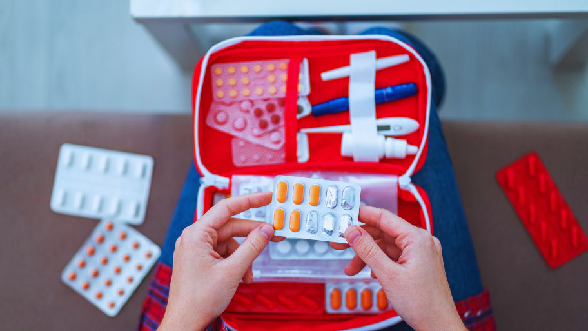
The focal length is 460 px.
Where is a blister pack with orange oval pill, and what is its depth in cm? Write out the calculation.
Location: (110, 265)
Opposite edges: (80, 295), (141, 234)
Size in pixels = √((141 − 80)² + (295 − 234)²) = 86 px
Physical size ≈ 9.3 cm
Depth = focal length × physical size / size in pixels = 460 × 9.3 / 86 = 49.7 cm
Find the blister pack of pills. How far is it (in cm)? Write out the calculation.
Location: (101, 184)
Opposite edges: (55, 179), (149, 189)
Size in pixels = √((149 − 55)² + (189 − 179)²) = 95 px
Physical size ≈ 10.3 cm
Depth = focal length × physical size / size in pixels = 460 × 10.3 / 95 = 49.9 cm
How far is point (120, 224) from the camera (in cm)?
50.8
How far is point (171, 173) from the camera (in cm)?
50.6
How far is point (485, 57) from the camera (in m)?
0.698
